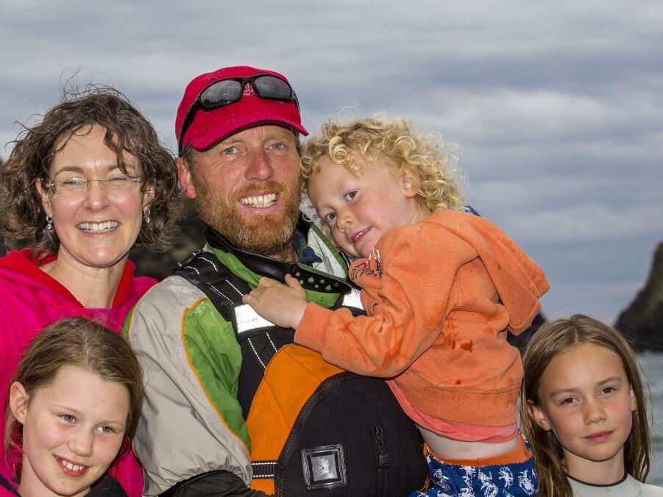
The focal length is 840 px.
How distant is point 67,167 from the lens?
402 centimetres

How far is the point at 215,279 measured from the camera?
3814 mm

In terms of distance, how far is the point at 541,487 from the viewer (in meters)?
4.41

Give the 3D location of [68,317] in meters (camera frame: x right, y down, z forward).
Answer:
(-1.19, 0.31, 3.79)

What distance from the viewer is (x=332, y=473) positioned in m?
3.53

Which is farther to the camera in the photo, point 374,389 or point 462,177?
point 462,177

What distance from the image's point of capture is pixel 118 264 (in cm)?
427

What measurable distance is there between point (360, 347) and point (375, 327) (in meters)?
0.11

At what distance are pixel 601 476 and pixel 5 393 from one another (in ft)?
9.84

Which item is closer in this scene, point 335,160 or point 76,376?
point 76,376

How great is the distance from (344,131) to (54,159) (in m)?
1.44

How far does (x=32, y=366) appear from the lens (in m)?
3.52

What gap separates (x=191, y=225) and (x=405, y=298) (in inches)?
1392

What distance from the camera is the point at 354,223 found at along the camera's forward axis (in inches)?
164

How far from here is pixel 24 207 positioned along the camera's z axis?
14.1 feet

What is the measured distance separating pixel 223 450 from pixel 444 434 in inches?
37.8

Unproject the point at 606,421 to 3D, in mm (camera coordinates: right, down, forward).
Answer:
(1390, 876, 4286)

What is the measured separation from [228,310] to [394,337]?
30.0 inches

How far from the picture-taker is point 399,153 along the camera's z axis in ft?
13.9

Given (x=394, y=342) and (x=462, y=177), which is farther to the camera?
(x=462, y=177)

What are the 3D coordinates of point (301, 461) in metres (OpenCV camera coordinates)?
(-0.13, 0.89, 3.52)
